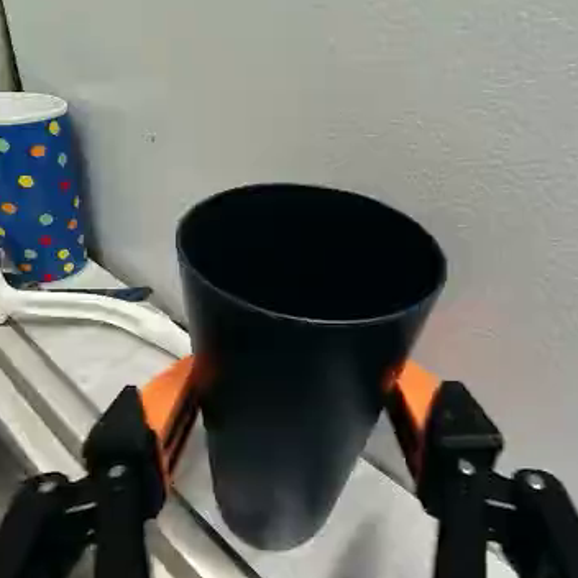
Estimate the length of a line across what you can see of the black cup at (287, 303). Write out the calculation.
Actual span ≈ 12.6 cm
Edges: (210, 461), (342, 191)
Apparent span = √((342 − 210)² + (461 − 191)²) = 301 px
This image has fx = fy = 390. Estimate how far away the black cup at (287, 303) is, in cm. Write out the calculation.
Distance = focal length × actual span / apparent span = 390 × 12.6 / 301 = 16.3 cm
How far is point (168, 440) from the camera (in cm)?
14.4
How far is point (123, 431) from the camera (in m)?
0.120
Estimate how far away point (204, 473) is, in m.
0.231
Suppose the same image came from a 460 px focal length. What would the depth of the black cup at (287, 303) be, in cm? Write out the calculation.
Distance = focal length × actual span / apparent span = 460 × 12.6 / 301 = 19.3 cm
